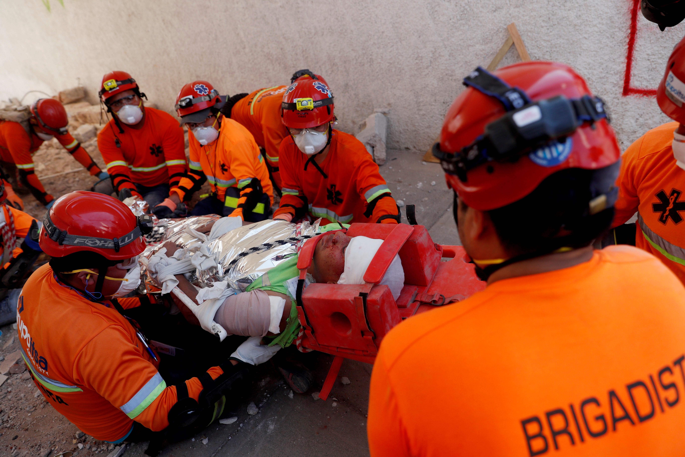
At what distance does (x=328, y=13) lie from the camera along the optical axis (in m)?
5.24

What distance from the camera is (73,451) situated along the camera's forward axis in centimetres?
240

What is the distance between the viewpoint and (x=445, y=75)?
15.6 feet

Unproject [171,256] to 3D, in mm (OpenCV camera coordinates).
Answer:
(-1179, 197, 2684)

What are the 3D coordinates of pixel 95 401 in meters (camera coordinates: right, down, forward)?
(-1.30, 0.91, 2.05)

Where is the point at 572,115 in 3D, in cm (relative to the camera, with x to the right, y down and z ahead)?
(39, -19, 66)

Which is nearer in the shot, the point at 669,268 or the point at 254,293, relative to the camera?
the point at 669,268

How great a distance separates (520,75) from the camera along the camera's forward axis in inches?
28.4

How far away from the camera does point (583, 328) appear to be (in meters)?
0.69

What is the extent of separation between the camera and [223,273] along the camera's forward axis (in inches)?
95.8

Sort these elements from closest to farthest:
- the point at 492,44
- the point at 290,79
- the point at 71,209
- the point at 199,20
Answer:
the point at 71,209, the point at 492,44, the point at 290,79, the point at 199,20

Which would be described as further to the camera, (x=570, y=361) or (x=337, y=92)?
(x=337, y=92)

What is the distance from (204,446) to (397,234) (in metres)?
1.66

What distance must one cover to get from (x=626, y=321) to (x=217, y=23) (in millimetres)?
7258

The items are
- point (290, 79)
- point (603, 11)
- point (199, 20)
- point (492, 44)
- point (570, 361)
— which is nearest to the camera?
point (570, 361)

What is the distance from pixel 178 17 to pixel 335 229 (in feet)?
21.1

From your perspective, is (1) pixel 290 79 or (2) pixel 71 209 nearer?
(2) pixel 71 209

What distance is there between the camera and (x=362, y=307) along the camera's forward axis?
1.67 m

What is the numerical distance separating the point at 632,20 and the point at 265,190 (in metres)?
3.84

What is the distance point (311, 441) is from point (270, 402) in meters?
0.40

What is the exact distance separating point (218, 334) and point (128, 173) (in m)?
3.61

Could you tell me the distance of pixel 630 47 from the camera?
11.9 feet

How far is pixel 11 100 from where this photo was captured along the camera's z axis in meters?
11.0
